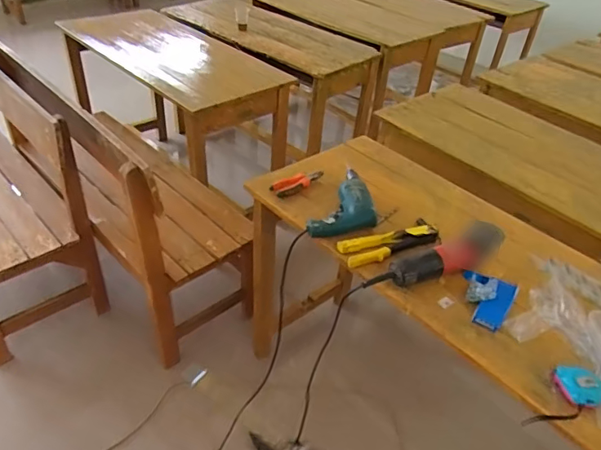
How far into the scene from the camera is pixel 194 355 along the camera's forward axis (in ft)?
6.13

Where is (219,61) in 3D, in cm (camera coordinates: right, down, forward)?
(-36.0, -72.5, 216.9)

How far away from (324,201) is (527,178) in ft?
2.05

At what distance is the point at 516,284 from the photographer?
1.07 metres

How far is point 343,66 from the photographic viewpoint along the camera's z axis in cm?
206.7

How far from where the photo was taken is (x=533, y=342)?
945 millimetres

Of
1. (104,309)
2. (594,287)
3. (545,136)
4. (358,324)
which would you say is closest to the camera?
(594,287)

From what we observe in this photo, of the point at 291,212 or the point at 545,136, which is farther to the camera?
the point at 545,136

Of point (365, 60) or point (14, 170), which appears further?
point (365, 60)

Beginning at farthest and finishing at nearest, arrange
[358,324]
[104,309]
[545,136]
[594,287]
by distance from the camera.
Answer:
[358,324], [104,309], [545,136], [594,287]

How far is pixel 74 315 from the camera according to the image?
68.78 inches

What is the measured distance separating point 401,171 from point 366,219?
346mm

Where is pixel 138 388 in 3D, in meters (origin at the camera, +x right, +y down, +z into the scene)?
(-0.647, 0.654, 1.955)

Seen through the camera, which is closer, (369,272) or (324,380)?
(369,272)

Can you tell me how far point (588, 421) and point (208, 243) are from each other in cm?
108.4

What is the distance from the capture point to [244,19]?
7.748 ft

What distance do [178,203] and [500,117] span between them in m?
1.14

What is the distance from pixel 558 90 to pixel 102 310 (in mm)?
1933

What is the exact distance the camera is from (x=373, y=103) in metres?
2.37

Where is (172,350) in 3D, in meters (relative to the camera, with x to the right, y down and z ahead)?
(-0.420, 0.415, 1.611)

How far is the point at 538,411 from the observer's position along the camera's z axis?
0.83 meters

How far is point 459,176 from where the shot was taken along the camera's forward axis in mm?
1515

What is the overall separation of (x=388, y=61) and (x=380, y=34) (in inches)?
11.48
